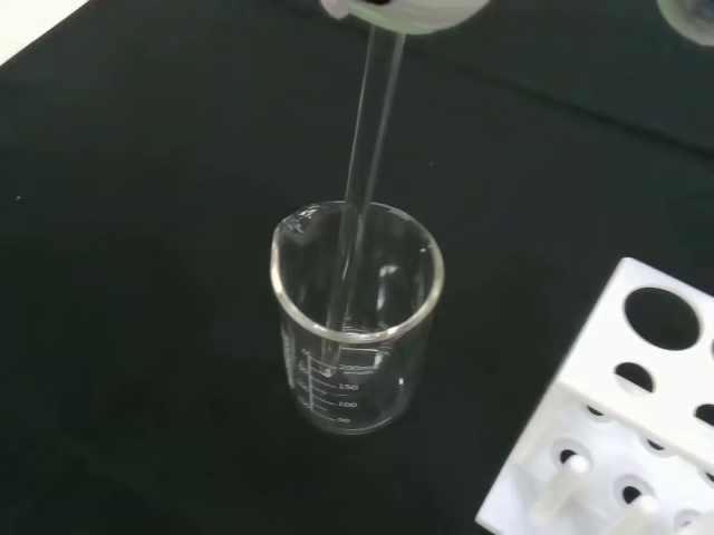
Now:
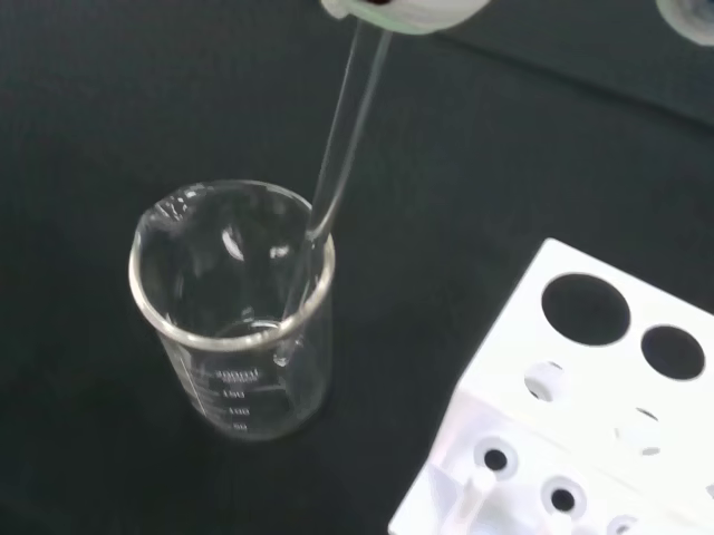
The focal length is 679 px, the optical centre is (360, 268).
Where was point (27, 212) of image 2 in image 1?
[142, 232]
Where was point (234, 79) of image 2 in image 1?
[318, 118]
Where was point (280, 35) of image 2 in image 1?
[357, 79]
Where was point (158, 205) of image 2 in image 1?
[286, 221]
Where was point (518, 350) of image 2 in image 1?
[605, 351]
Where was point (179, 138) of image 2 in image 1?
[272, 170]
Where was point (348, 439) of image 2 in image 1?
[436, 437]
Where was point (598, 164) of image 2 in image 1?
[652, 198]
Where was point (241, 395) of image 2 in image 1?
[355, 388]
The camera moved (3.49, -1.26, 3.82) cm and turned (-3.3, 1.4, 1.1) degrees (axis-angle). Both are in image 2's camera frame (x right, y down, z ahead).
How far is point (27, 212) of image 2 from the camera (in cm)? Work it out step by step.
In image 1: (142, 232)
Lens distortion: small
With the camera's turn undone = (142, 232) rotated by (3.3, -1.4, -1.1) degrees = (121, 197)
Shift in x = 121 - 27 = 94 px
Pixels from centre = 121 - 360 = -239 px
Depth = (focal length * move right - pixels from centre * move ahead) / shift = (679 * 3.49 - (-239) * 3.82) / 94 = (2369.71 - (-912.98)) / 94 = 3282.69 / 94 = 34.9 cm
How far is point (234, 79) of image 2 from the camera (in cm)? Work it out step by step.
In image 1: (318, 118)
Lens distortion: small
With the camera's turn undone = (318, 118) rotated by (3.3, -1.4, -1.1) degrees = (297, 77)
Shift in x = 297 - 234 = 63 px
Pixels from centre = 297 - 360 = -63 px
Depth = (focal length * move right - pixels from centre * move ahead) / shift = (679 * 3.49 - (-63) * 3.82) / 63 = (2369.71 - (-240.66)) / 63 = 2610.37 / 63 = 41.4 cm
